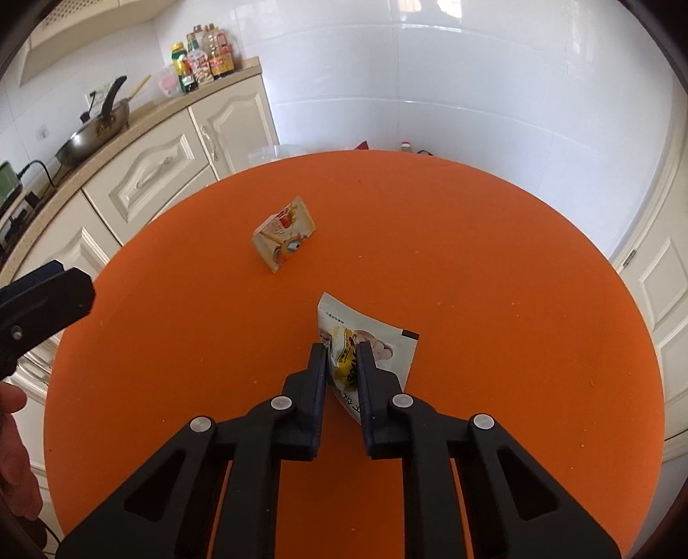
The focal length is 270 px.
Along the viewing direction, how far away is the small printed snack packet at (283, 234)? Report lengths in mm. approx. 180 millimeters
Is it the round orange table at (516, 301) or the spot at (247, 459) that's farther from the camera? the round orange table at (516, 301)
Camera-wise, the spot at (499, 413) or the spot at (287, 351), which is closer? the spot at (499, 413)
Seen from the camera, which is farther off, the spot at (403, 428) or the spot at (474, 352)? the spot at (474, 352)
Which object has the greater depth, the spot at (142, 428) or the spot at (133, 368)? the spot at (133, 368)
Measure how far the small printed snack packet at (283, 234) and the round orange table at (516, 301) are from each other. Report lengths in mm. approx. 163 millimeters
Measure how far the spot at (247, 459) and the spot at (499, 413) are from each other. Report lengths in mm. approx. 119 millimeters
